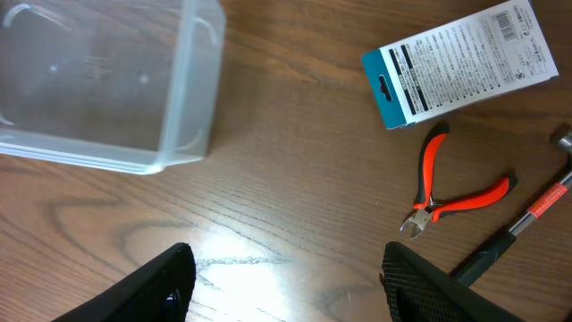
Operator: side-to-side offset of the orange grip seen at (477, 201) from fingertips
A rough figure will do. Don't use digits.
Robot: eighteen centimetres to the right
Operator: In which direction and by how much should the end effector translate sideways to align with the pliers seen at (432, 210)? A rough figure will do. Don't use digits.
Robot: fourteen centimetres to the right
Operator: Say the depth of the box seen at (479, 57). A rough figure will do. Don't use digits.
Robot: twenty-five centimetres
